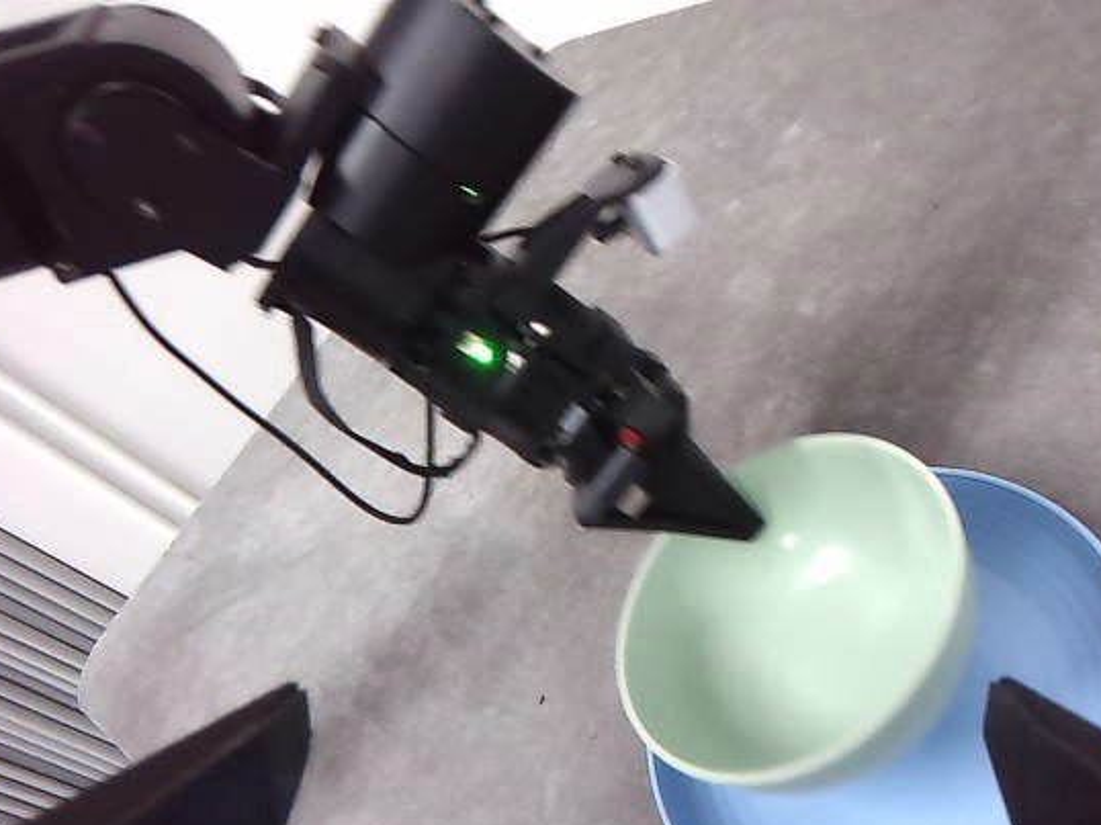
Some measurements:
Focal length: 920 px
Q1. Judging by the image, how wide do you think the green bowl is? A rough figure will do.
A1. 0.13m

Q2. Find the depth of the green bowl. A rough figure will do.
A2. 0.37m

